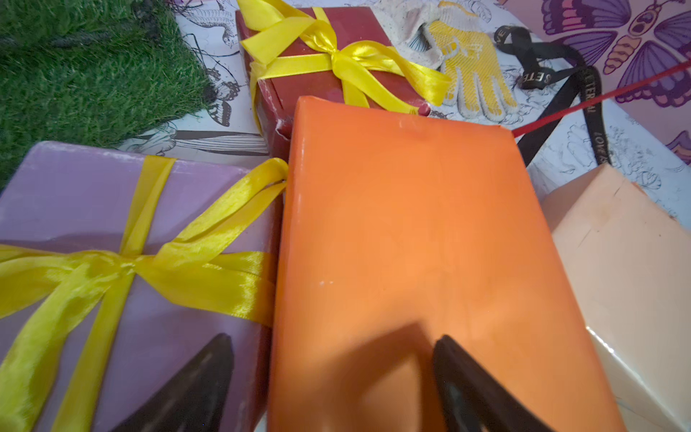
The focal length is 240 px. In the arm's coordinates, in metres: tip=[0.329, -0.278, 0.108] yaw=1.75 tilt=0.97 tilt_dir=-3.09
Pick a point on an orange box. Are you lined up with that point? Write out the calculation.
Orange box: at (418, 252)
Spot straight below the gripper: (334, 348)
Error right in the image ≈ 0.036 m
Error up in the image ≈ 0.034 m
Image right, in the arm's axes = (cos(yaw), sin(yaw)) = (cos(1.75), sin(1.75)) = (-0.178, 0.984)
Image up, in the arm's axes = (-sin(yaw), cos(yaw)) = (-0.984, -0.178)
Move = error right · image right + error up · image up = 0.036 · (-0.178, 0.984) + 0.034 · (-0.984, -0.178) = (-0.040, 0.029) m
Goal = tip + move = (0.329, -0.278) + (-0.040, 0.029) = (0.289, -0.249) m
Distance to move = √((-0.040)² + 0.029²) = 0.049 m
Lined up (within 0.02 m)? 0.049 ≥ 0.02, so no
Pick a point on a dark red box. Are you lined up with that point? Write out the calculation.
Dark red box: at (356, 26)
Spot straight below the gripper: (334, 348)
Error right in the image ≈ 0.025 m
Error up in the image ≈ 0.249 m
Image right, in the arm's axes = (cos(yaw), sin(yaw)) = (cos(1.75), sin(1.75)) = (-0.178, 0.984)
Image up, in the arm's axes = (-sin(yaw), cos(yaw)) = (-0.984, -0.178)
Move = error right · image right + error up · image up = 0.025 · (-0.178, 0.984) + 0.249 · (-0.984, -0.178) = (-0.249, -0.020) m
Goal = tip + move = (0.329, -0.278) + (-0.249, -0.020) = (0.080, -0.298) m
Distance to move = √((-0.249)² + (-0.020)²) = 0.250 m
Lined up (within 0.02 m)? 0.250 ≥ 0.02, so no
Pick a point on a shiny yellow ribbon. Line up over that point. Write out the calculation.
Shiny yellow ribbon: at (205, 279)
Spot straight below the gripper: (334, 348)
Error right in the image ≈ -0.058 m
Error up in the image ≈ 0.027 m
Image right, in the arm's axes = (cos(yaw), sin(yaw)) = (cos(1.75), sin(1.75)) = (-0.178, 0.984)
Image up, in the arm's axes = (-sin(yaw), cos(yaw)) = (-0.984, -0.178)
Move = error right · image right + error up · image up = -0.058 · (-0.178, 0.984) + 0.027 · (-0.984, -0.178) = (-0.016, -0.062) m
Goal = tip + move = (0.329, -0.278) + (-0.016, -0.062) = (0.313, -0.340) m
Distance to move = √((-0.016)² + (-0.062)²) = 0.064 m
Already lined up (within 0.02 m)? 0.064 ≥ 0.02, so no
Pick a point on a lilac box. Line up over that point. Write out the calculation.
Lilac box: at (66, 198)
Spot straight below the gripper: (334, 348)
Error right in the image ≈ -0.131 m
Error up in the image ≈ 0.061 m
Image right, in the arm's axes = (cos(yaw), sin(yaw)) = (cos(1.75), sin(1.75)) = (-0.178, 0.984)
Image up, in the arm's axes = (-sin(yaw), cos(yaw)) = (-0.984, -0.178)
Move = error right · image right + error up · image up = -0.131 · (-0.178, 0.984) + 0.061 · (-0.984, -0.178) = (-0.037, -0.140) m
Goal = tip + move = (0.329, -0.278) + (-0.037, -0.140) = (0.292, -0.418) m
Distance to move = √((-0.037)² + (-0.140)²) = 0.145 m
Already lined up (within 0.02 m)? 0.145 ≥ 0.02, so no
